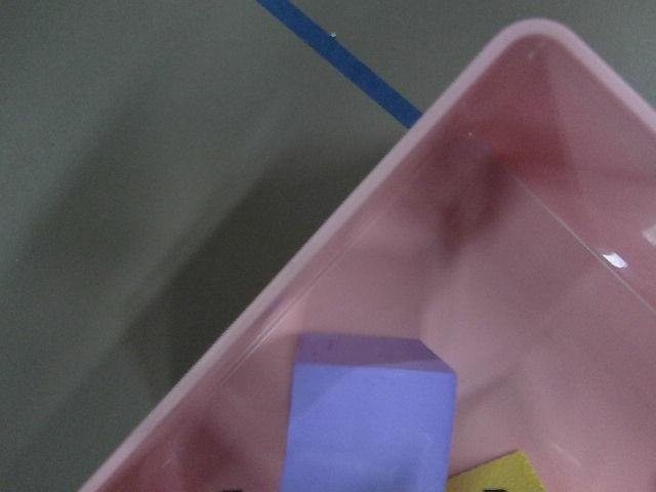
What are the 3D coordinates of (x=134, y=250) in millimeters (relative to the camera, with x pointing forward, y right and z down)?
(245, -100, 1)

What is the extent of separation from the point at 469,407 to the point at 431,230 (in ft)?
0.295

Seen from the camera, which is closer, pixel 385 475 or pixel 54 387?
pixel 385 475

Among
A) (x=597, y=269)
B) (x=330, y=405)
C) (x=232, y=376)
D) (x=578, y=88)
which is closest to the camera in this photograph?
(x=578, y=88)

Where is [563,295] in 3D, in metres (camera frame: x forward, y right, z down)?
(0.228, 0.113, 0.023)

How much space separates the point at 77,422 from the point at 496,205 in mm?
245

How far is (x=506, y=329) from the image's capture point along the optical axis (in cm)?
23.1

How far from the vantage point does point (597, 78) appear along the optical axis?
0.127 metres

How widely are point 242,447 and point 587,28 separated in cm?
26.5

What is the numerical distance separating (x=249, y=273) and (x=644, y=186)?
0.169m

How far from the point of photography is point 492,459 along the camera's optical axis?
23.6 cm

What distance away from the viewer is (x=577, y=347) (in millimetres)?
229

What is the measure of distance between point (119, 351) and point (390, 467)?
0.155m

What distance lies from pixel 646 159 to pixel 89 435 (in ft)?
0.918

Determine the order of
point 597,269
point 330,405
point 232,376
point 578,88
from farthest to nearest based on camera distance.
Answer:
point 232,376 → point 597,269 → point 330,405 → point 578,88

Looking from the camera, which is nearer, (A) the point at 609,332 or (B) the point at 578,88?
(B) the point at 578,88

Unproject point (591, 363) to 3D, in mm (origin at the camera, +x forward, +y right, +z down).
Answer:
(229, 127, 56)

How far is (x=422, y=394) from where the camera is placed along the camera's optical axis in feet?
0.570

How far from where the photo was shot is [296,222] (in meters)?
0.236

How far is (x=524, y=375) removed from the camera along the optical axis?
23.2cm

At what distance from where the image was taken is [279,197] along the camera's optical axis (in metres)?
0.236

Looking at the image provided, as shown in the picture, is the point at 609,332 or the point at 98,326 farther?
the point at 98,326

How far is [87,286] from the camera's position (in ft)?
0.817
